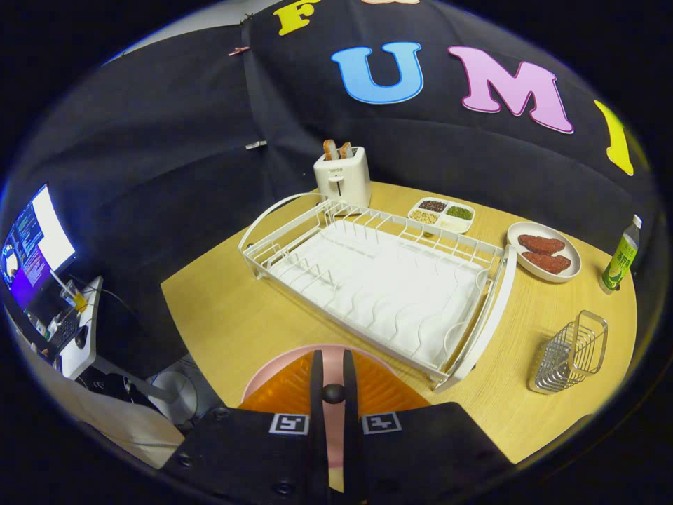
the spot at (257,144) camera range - 34 inches
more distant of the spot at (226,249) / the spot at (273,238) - the spot at (226,249)
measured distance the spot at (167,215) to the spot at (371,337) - 35 inches
